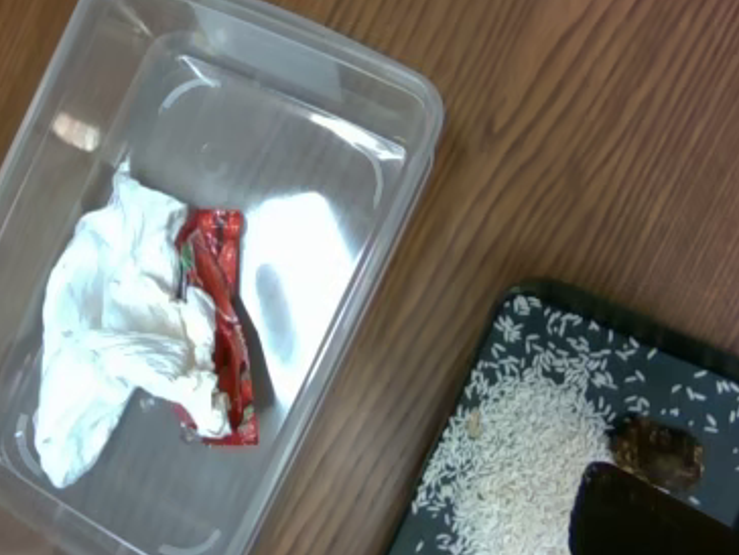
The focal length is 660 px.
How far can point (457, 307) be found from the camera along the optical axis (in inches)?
15.43

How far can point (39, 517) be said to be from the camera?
39.8cm

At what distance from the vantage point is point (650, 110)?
389mm

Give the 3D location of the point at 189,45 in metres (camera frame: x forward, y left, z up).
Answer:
(0.389, 0.110, 0.143)

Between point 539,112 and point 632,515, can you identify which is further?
point 539,112

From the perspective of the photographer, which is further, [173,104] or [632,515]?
[173,104]

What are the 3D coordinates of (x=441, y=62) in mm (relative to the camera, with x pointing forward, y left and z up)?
(394, -41, 126)

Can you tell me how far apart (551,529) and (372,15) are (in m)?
0.309

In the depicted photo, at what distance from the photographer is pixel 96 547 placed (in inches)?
15.61

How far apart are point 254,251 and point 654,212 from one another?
0.223 meters

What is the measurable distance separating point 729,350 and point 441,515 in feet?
0.579

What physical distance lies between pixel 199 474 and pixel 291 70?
0.245m

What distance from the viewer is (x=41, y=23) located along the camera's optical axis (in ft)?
1.326

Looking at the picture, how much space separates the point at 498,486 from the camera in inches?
15.20

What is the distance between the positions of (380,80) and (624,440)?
0.232 m

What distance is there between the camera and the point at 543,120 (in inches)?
15.40

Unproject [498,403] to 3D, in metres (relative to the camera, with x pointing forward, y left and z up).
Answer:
(0.386, -0.069, -0.070)

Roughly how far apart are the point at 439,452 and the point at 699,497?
0.436 ft

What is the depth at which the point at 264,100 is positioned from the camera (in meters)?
0.394

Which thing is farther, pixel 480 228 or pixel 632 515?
pixel 480 228

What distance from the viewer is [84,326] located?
0.370m
